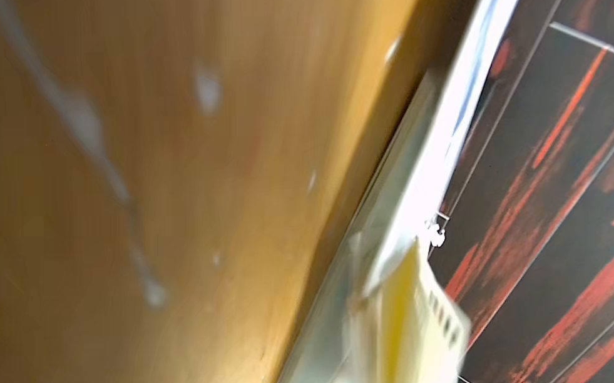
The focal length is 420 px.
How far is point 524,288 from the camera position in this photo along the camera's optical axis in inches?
19.60

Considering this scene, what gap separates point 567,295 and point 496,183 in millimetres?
150

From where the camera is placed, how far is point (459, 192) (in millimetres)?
499

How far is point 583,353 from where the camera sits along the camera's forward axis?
0.487 metres

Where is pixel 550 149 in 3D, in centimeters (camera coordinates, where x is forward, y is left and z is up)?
(43.0, -24.7, 3.8)

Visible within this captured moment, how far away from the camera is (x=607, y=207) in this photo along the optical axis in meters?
0.419

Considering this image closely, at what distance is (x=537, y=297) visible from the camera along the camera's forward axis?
49.4cm

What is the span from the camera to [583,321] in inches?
18.60

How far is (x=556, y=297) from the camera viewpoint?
47.9cm

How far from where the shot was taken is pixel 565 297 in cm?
47.3

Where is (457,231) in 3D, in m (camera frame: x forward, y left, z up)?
(0.518, -0.189, -0.049)

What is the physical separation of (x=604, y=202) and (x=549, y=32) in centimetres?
16.6

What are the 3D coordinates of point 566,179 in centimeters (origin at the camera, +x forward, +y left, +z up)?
(43.1, -26.7, 0.9)

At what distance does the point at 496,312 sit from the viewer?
0.531 m

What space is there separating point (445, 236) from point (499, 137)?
0.444 ft

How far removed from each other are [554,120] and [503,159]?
5.9 cm
